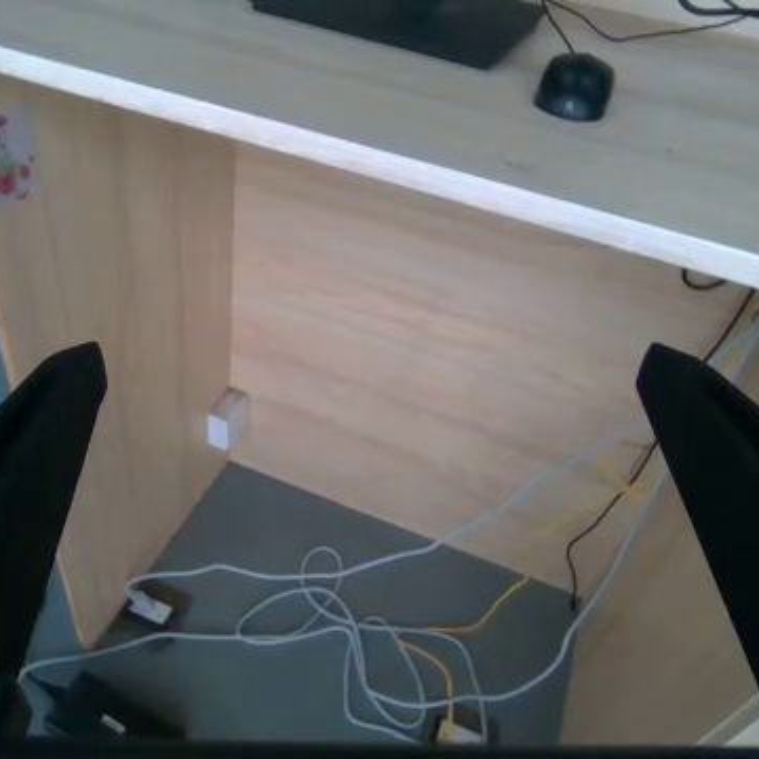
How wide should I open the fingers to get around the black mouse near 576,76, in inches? 1.9 inches.
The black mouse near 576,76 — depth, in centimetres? 48.2 centimetres.
